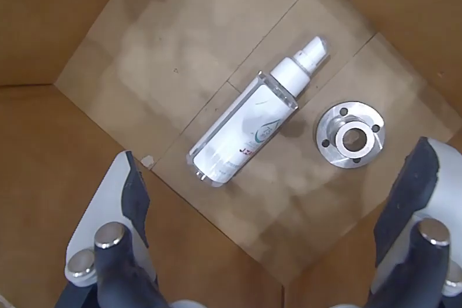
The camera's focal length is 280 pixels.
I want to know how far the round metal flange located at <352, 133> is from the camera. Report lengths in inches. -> Close to 8.9 inches.
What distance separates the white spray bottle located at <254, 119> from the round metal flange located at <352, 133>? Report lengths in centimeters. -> 8.2 centimeters or so.
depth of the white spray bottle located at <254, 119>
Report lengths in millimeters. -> Approximately 206 millimeters.
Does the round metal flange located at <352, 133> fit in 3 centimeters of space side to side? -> No
